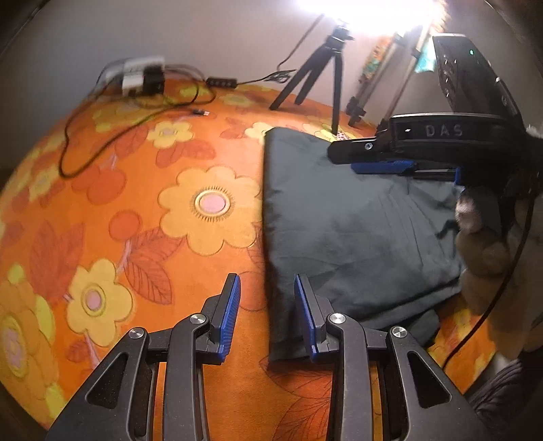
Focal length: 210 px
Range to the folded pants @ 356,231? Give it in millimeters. 192
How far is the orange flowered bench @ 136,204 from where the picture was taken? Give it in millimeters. 167
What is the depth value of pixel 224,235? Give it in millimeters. 171
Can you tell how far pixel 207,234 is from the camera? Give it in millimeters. 168
